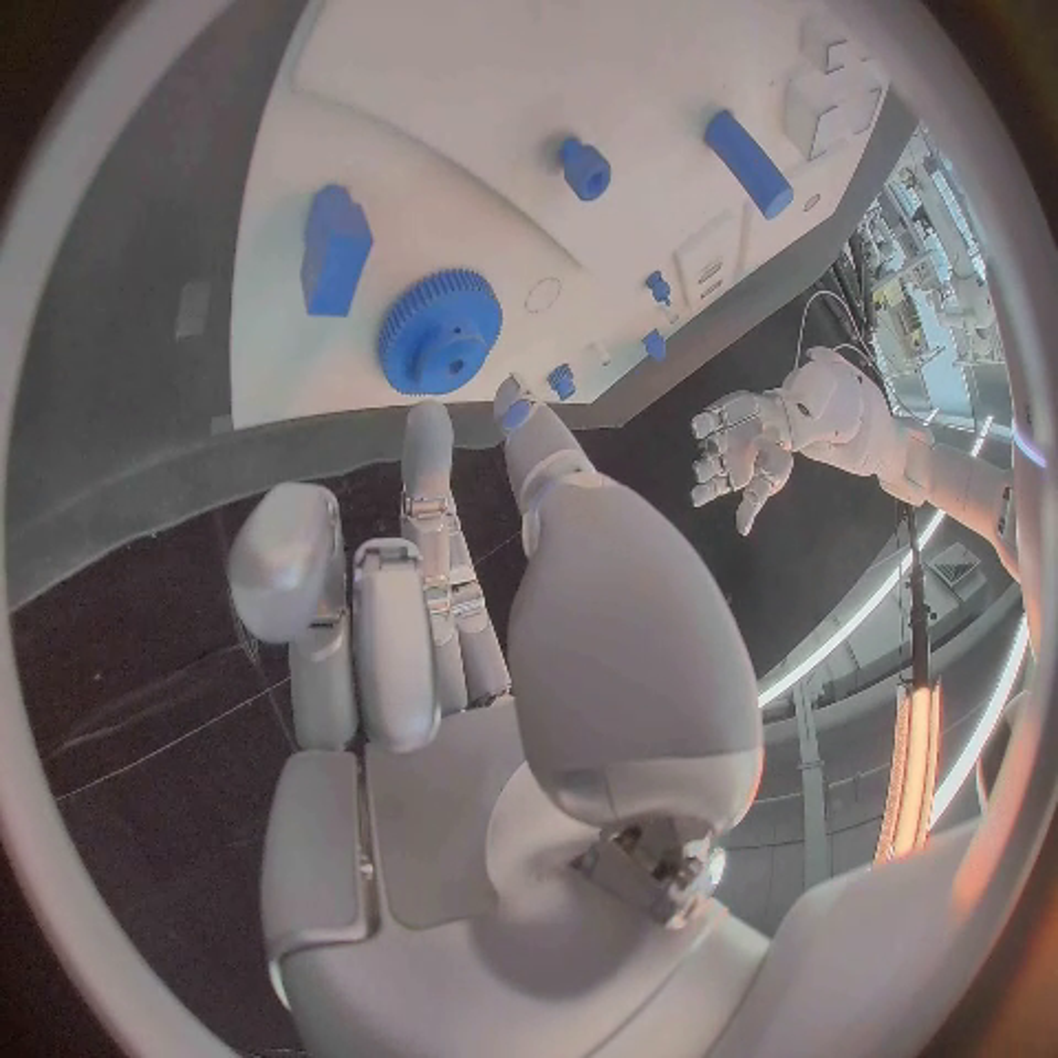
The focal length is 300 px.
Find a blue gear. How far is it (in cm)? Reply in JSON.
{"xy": [439, 331], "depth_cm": 10.8}
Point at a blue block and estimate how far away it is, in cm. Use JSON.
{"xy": [340, 241], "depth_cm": 4.8}
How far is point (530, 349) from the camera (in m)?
0.19
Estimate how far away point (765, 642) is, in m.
0.94
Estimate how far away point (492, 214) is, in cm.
8.9
